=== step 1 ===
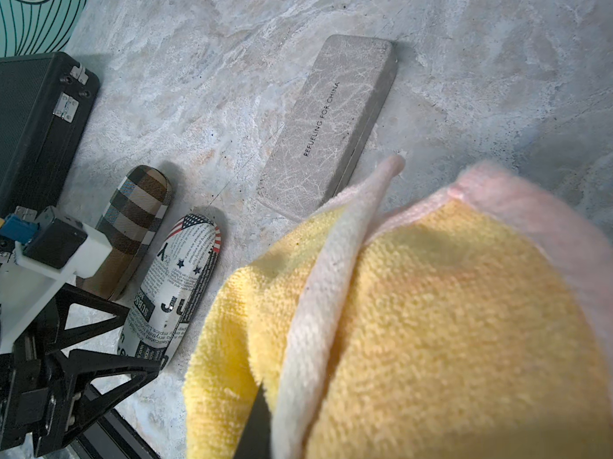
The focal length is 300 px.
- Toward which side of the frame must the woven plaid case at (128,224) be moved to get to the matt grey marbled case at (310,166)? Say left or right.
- Right.
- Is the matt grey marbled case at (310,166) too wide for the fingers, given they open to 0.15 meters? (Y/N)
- N.
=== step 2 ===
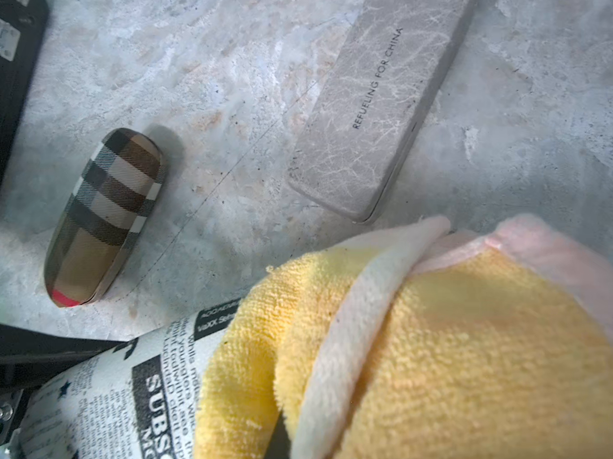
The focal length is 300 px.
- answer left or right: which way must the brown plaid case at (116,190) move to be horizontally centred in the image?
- Right.
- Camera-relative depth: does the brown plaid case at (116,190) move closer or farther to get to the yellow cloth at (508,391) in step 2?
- Closer.
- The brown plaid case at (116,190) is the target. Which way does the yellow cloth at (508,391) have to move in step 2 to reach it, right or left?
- Left.
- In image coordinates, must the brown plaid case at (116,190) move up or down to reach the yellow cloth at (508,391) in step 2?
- Down.
